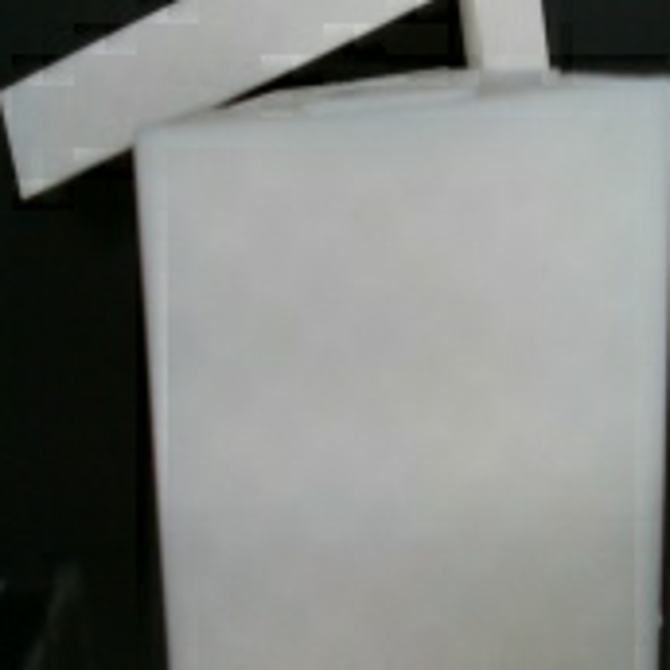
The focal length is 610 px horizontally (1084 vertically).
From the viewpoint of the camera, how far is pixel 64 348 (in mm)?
242

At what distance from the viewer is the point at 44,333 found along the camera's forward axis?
24.1 centimetres

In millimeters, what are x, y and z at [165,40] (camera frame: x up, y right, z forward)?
(53, -54, 198)

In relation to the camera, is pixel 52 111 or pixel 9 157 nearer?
pixel 52 111

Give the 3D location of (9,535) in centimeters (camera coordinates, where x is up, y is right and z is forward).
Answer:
(-4.5, -12.9, 25.2)

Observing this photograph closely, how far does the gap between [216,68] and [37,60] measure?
0.077m

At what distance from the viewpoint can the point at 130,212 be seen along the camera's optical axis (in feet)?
0.769

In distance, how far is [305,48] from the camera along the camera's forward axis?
0.647 ft

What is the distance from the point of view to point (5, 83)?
0.229m

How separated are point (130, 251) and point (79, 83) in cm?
4.6

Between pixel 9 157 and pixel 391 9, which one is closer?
pixel 391 9

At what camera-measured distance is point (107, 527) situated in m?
0.251

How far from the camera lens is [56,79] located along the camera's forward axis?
200 millimetres

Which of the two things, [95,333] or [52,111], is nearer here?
[52,111]

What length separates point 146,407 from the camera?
9.59 inches

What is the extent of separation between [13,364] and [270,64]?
0.125 meters

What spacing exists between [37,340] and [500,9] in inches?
7.23

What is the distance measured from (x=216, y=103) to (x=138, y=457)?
92 mm

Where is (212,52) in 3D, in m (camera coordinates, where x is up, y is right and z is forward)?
(0.051, -0.039, 0.198)

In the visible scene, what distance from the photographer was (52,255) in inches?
9.33

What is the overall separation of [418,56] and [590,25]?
0.063 m
